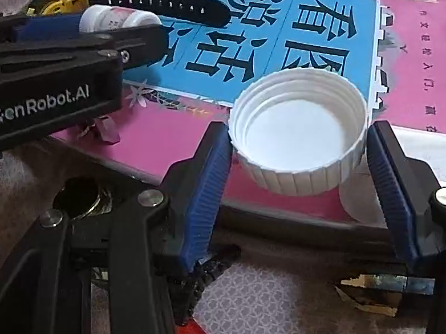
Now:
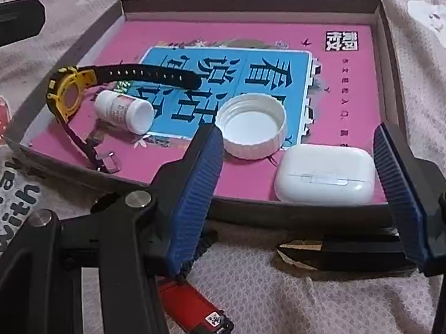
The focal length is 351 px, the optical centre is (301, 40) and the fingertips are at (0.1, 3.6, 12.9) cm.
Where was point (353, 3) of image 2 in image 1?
out of view
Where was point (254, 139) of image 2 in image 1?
[306, 114]
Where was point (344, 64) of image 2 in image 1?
[422, 17]
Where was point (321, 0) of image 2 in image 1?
out of view
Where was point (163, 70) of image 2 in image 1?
out of view
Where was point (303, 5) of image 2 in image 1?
out of view
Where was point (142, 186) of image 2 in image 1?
[151, 183]
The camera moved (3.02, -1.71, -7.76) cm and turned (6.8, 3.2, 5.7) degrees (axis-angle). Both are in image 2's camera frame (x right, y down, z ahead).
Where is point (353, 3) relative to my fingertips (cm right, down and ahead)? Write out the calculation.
In image 1: out of view, so can't triangulate
Estimated depth: about 35.4 cm
Right of the camera: about 5.4 cm
Down from the camera: about -3.7 cm
Offset = (right, down, depth) - fingertips = (5.4, -3.7, 35.4) - (0.1, 3.6, 12.9) = (5.3, -7.3, 22.5) cm
Is that point where the fingertips would close? no
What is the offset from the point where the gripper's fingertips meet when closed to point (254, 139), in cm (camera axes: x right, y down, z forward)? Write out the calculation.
In image 1: (306, 114)
Lens distortion: small
With the camera's turn undone = (306, 114) rotated by (-6.8, -3.2, -5.7) degrees = (296, 159)
Parallax in x = 296 - 254 = 42 px
Pixels from centre = 296 - 301 = -5 px
Depth = (focal length * move right - pixels from centre * move ahead) / parallax = (351 * 3.02 - (-5) * (-7.76)) / 42 = (1060.02 - 38.8) / 42 = 1021.22 / 42 = 24.3 cm
Right of the camera: about -3.4 cm
Down from the camera: about 7.1 cm
Offset = (right, down, depth) - fingertips = (-3.4, 7.1, 24.3) - (0.1, 3.6, 12.9) = (-3.5, 3.5, 11.4) cm
Is that point where the fingertips would close? no
